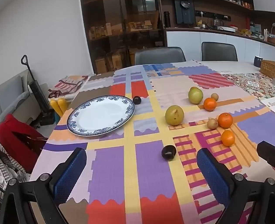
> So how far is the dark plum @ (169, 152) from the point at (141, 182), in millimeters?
Approximately 74 mm.
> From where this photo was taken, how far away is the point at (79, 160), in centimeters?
Approximately 9.4 cm.
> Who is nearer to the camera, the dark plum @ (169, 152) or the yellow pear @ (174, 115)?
The dark plum.
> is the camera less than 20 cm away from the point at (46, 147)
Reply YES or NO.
NO.
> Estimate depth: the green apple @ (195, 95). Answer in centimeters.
Approximately 37.1 cm.
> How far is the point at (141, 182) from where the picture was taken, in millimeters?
Approximately 214 mm.
